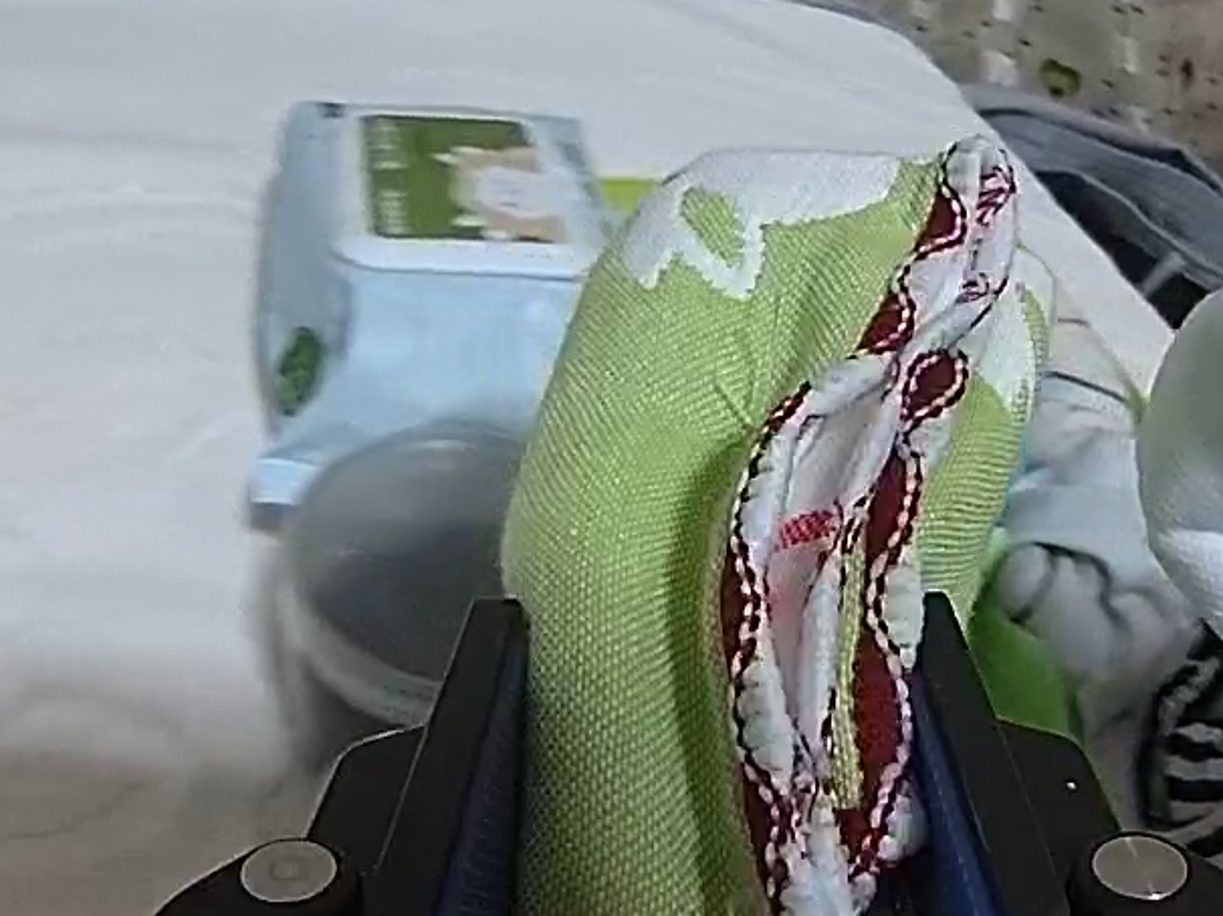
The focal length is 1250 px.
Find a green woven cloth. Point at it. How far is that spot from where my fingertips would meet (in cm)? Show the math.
Where the fingertips would meet: pixel (697, 633), depth ≈ 13.1 cm
Green woven cloth: pixel (798, 372), depth ≈ 12.5 cm
Ahead = object depth - fingertip depth = 12.5 - 13.1 = -0.6 cm
Right of the fingertips ≈ 1.0 cm
Down from the fingertips ≈ -2.8 cm
Straight-line distance = sqrt(ahead^2 + right^2 + down^2) = sqrt((-0.6)^2 + 1.0^2 + (-2.8)^2) = 3.0 cm
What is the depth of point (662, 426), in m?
0.122
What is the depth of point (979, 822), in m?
0.082
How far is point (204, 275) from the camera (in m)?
0.365
